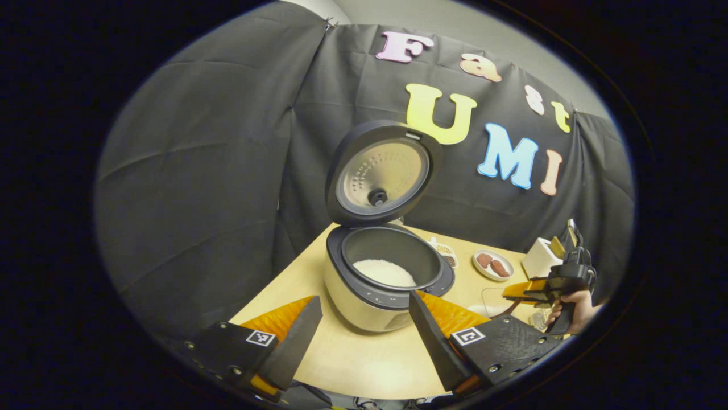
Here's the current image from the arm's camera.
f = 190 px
depth of the rice cooker at (x=369, y=299) (cm)	23.9
Distance (point (x=478, y=308), the rice cooker at (x=369, y=299)) (cm)	39.5
point (x=478, y=308) or point (x=505, y=198) nearer camera	point (x=478, y=308)
point-to-point distance point (x=479, y=180)–point (x=398, y=93) (cm)	60.2
camera-to-point (x=250, y=270) distance (cm)	71.9
